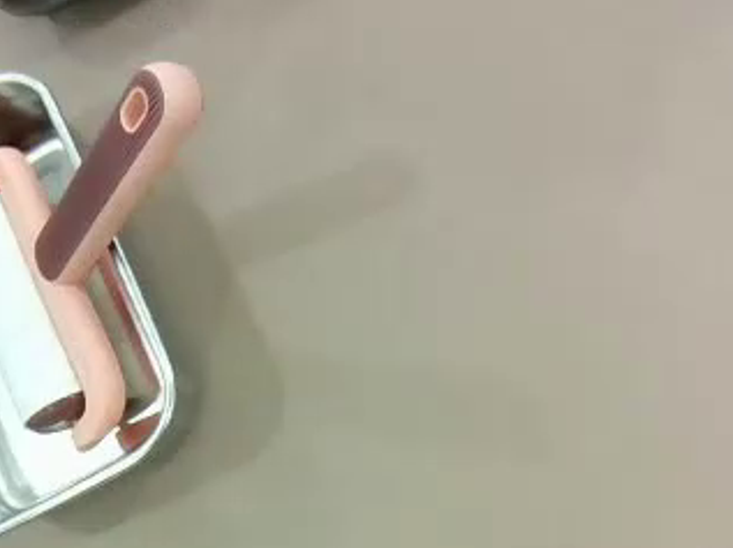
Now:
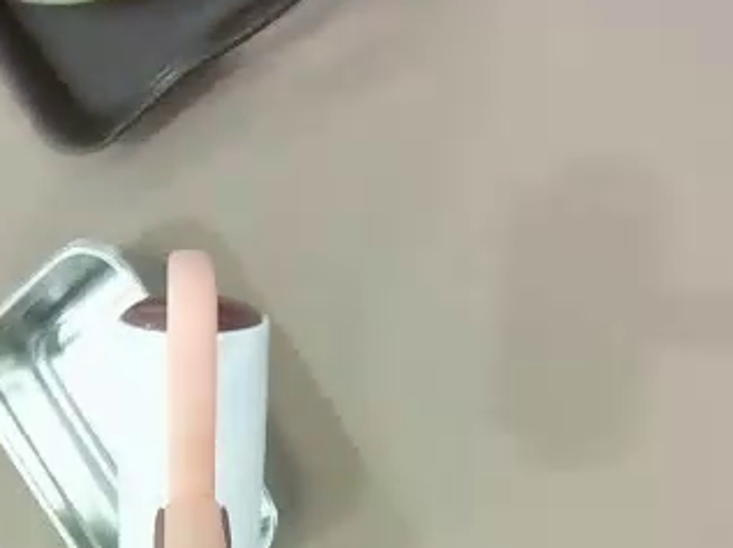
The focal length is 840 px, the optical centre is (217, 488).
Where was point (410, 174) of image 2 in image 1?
[378, 71]
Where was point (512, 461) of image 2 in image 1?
[465, 393]
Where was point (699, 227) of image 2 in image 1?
[686, 148]
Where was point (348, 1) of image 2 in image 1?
out of view
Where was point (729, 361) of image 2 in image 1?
[722, 292]
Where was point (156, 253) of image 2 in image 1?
[78, 139]
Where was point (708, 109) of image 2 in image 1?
[694, 42]
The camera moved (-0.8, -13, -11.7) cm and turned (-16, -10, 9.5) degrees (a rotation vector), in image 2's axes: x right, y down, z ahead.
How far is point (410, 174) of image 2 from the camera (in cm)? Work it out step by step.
Match in image 1: (378, 71)
Lens distortion: too large to triangulate
Depth by eye ≈ 37.0 cm
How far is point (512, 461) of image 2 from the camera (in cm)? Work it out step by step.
Match in image 1: (465, 393)
Lens distortion: too large to triangulate
Depth by eye ≈ 39.7 cm
